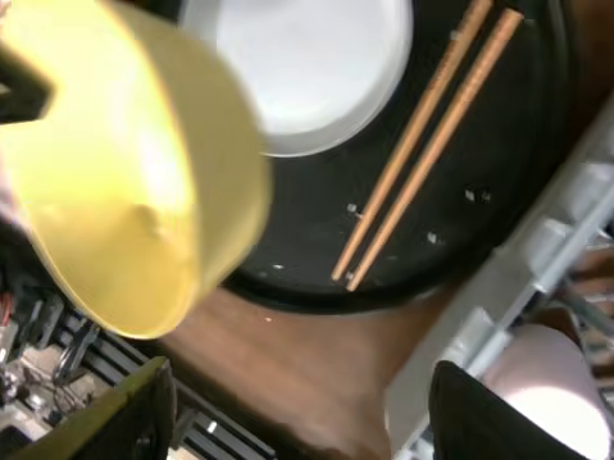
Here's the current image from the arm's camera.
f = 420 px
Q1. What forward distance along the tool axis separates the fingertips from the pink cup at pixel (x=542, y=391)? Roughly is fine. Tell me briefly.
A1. 10 centimeters more.

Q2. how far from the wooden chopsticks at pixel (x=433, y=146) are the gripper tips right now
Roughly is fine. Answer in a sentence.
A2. That's about 27 centimeters.

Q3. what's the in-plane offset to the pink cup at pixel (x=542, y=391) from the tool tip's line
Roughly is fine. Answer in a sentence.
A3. Go 14 centimeters to the right and 11 centimeters down.

